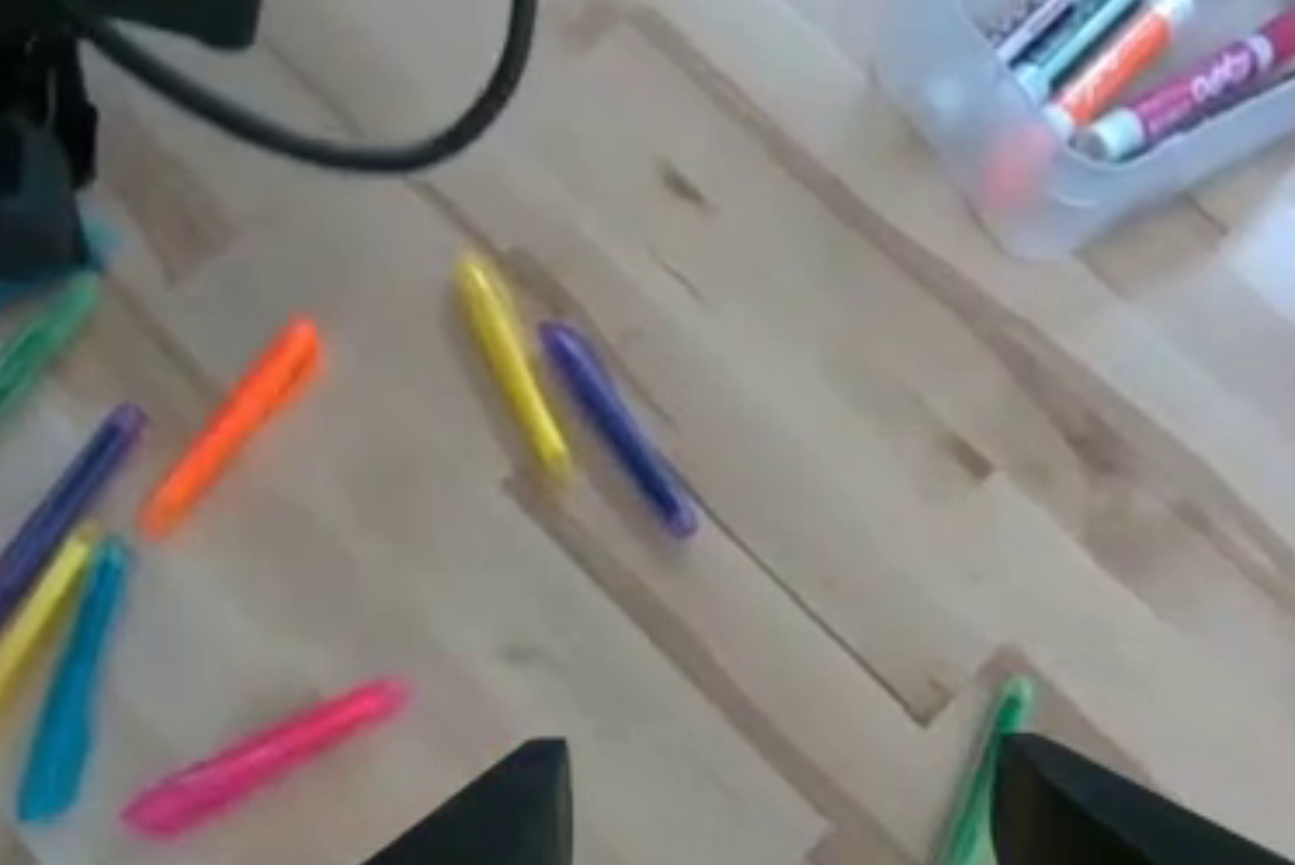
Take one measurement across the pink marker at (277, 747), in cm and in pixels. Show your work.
Actual span ≈ 8.6 cm
Endpoints: (133, 829), (397, 681)
Span in the image = sqrt((397 - 133)^2 + (829 - 681)^2) = 303 px
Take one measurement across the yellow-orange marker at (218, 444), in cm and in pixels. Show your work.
Actual span ≈ 8.5 cm
Endpoints: (143, 530), (317, 331)
Span in the image = sqrt((317 - 143)^2 + (530 - 331)^2) = 264 px
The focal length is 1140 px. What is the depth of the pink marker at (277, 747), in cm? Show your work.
Distance from the camera = focal length * actual span / span in the image = 1140 * 8.6 / 303 = 32.4 cm
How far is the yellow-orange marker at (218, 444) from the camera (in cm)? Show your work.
Distance from the camera = focal length * actual span / span in the image = 1140 * 8.5 / 264 = 36.7 cm
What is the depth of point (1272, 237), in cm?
43.2
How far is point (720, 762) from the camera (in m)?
0.355
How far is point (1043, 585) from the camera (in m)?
0.382
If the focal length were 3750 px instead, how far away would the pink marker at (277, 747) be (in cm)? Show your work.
Distance from the camera = focal length * actual span / span in the image = 3750 * 8.6 / 303 = 106.4 cm
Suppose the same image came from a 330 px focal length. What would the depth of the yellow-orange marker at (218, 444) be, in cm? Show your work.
Distance from the camera = focal length * actual span / span in the image = 330 * 8.5 / 264 = 10.6 cm
